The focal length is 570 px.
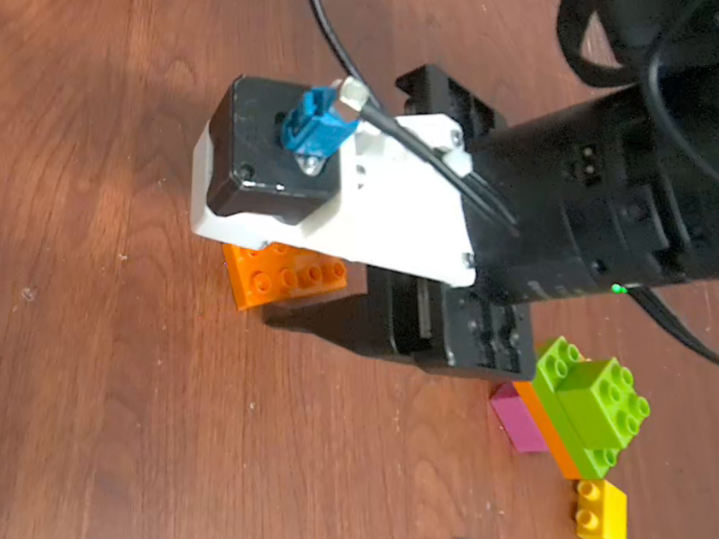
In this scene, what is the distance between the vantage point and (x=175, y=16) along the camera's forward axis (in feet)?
0.968

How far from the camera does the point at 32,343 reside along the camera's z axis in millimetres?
205

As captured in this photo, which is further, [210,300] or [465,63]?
[465,63]

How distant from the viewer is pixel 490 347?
0.220m

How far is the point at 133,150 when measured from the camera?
0.843 ft

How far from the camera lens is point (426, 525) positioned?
0.315 metres

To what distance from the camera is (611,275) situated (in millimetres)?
209

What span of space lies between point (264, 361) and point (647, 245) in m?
0.154

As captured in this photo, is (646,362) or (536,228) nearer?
(536,228)

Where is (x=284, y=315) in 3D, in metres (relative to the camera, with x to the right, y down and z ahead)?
(-0.036, 0.020, 0.274)

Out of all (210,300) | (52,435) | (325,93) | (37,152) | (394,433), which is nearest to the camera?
(325,93)

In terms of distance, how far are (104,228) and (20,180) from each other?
4.1cm

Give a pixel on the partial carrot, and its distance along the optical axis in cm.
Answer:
[579,411], 37.2 cm

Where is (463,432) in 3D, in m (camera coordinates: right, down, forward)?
(0.050, 0.083, 0.351)

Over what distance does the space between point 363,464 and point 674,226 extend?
16.6 centimetres

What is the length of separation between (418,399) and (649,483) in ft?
0.645

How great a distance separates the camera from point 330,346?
1.002ft

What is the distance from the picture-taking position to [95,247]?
0.762 feet
